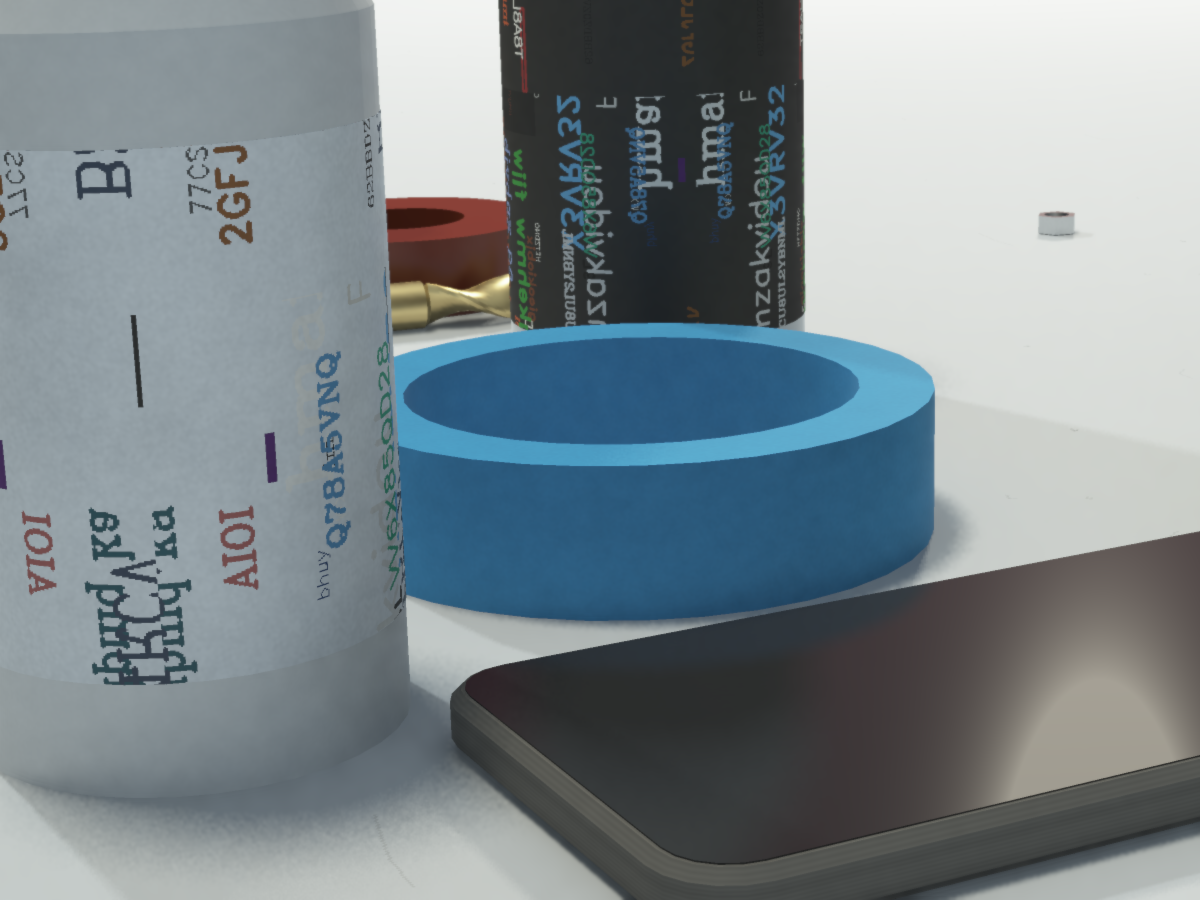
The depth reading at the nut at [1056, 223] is 660 mm.
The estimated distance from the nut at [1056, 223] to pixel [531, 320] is 224 mm.
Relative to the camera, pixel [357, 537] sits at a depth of 306 mm.
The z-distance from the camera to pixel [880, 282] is 605 mm.
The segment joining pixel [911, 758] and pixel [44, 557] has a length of 108 mm.
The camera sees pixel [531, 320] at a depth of 488 mm.
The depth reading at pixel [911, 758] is 284 mm.
